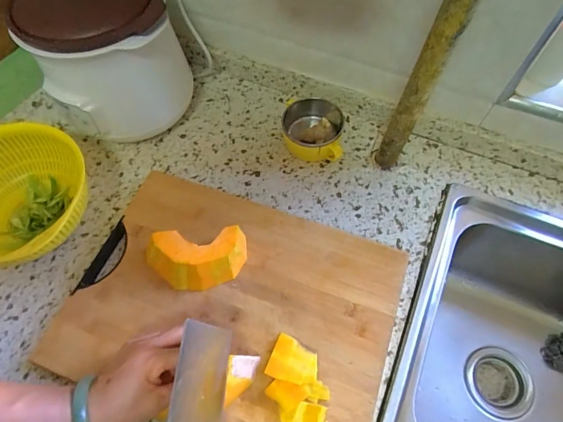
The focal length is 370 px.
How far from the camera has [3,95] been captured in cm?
66.1

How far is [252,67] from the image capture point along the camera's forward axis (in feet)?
2.167

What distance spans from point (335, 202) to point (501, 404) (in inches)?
18.20

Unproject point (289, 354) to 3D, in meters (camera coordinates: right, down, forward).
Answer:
(0.010, 0.165, 0.424)

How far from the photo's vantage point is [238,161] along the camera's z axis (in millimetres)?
600

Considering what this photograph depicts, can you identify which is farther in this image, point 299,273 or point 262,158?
point 262,158

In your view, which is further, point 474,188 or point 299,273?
point 474,188

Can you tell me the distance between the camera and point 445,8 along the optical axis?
359mm

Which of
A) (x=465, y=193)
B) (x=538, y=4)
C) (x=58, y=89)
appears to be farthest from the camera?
(x=465, y=193)

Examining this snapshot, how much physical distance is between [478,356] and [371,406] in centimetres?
34.6

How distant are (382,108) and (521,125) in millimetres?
203

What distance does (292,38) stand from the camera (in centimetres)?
59.6

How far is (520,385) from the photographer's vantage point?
637 millimetres

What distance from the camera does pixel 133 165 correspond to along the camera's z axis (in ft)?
1.962

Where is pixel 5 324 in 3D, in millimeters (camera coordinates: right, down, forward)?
(-362, 150, 482)

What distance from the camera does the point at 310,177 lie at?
583mm

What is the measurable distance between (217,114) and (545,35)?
47.7 cm

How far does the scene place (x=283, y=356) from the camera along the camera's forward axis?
1.389 ft

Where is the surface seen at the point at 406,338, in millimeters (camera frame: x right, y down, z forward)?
(158, 161, 465)

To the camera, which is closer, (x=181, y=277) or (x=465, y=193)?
(x=181, y=277)

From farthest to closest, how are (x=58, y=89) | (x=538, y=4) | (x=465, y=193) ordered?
(x=465, y=193)
(x=58, y=89)
(x=538, y=4)

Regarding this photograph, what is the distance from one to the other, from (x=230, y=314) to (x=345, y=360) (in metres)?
0.150

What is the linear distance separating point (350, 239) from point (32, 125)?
476mm
